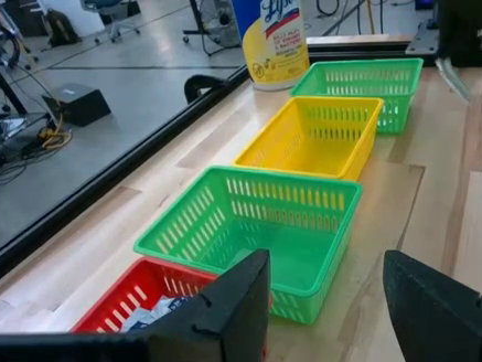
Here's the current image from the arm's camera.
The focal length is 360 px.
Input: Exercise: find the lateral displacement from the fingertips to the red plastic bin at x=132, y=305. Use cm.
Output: left by 12.5
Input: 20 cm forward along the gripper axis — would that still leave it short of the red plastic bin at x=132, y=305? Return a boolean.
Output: false
